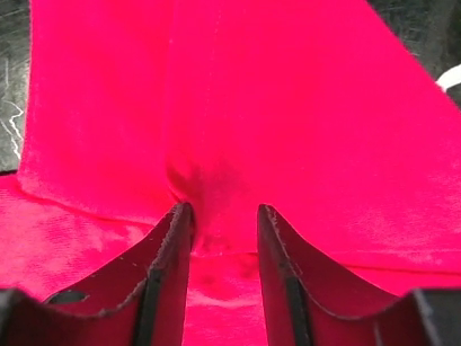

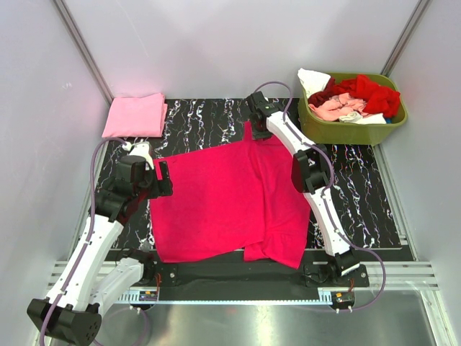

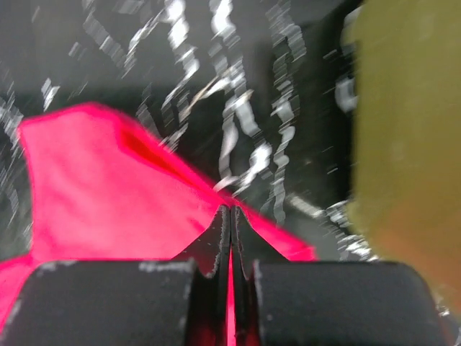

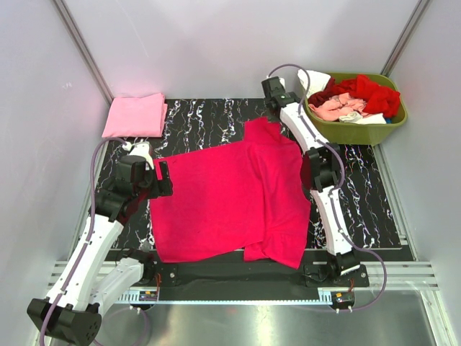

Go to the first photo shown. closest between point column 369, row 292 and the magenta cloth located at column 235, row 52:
Point column 369, row 292
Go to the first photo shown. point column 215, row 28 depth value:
14 cm
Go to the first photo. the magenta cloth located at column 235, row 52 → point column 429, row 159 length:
8 cm
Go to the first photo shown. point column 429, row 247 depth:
17 cm
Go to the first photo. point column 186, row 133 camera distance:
15 cm
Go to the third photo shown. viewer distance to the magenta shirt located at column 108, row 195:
21 cm
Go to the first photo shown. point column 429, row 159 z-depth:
16 cm
